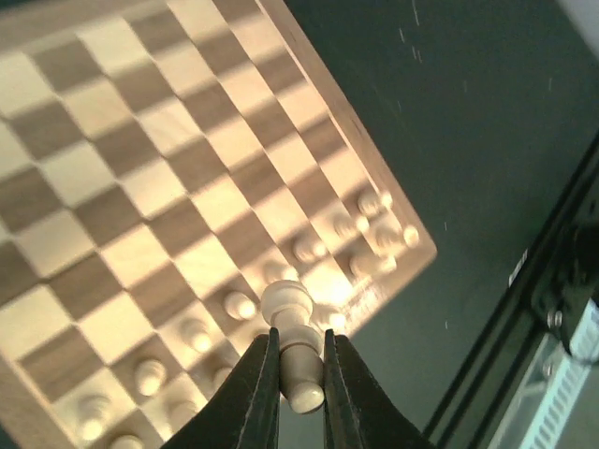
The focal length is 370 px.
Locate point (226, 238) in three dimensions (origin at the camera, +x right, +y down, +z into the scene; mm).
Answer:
(-48, 8, 239)

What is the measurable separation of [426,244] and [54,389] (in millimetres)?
266

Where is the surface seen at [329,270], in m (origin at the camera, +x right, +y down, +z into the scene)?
(0.021, 0.031, 0.264)

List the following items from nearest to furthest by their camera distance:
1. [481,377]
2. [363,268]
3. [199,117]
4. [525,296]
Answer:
[199,117]
[363,268]
[481,377]
[525,296]

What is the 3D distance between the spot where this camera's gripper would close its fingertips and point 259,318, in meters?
0.15

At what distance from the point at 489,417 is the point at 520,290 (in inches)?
4.92

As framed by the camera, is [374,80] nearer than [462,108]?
Yes

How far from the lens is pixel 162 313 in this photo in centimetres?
21.8

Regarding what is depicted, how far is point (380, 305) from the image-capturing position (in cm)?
27.6

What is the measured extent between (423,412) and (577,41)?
495 mm

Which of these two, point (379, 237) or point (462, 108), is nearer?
point (379, 237)

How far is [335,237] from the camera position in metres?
0.27

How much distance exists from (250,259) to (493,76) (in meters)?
0.34

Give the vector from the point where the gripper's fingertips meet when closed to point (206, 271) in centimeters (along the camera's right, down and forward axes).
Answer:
(-6.0, -0.5, 13.5)

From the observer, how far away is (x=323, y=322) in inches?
10.08

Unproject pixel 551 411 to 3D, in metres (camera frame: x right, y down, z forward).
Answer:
(0.246, 0.181, 0.357)

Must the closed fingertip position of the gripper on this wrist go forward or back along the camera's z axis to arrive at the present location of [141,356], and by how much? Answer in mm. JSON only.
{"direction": "forward", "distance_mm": 115}

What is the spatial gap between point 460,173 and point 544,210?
0.400ft

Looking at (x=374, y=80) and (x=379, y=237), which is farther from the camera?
(x=374, y=80)

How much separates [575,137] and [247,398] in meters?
0.53

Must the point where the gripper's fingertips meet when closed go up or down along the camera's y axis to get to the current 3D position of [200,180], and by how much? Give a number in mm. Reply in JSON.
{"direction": "up", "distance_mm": 63}

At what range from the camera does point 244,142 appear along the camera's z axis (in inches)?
9.93

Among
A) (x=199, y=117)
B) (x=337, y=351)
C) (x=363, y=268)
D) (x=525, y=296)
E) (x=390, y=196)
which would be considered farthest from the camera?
(x=525, y=296)

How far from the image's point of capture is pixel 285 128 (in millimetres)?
265

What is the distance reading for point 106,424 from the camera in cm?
20.0

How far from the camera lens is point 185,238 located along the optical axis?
22.9cm

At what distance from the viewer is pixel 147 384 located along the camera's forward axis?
0.668ft
